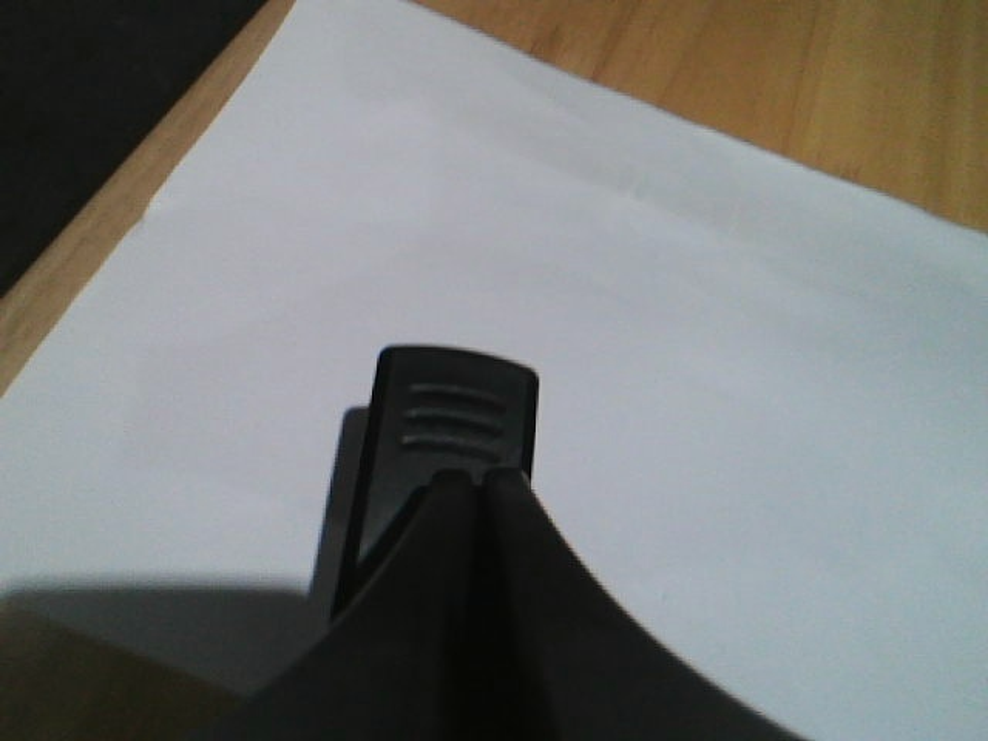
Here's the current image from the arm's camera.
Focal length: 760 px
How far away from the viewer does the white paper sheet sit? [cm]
About 21.6 centimeters

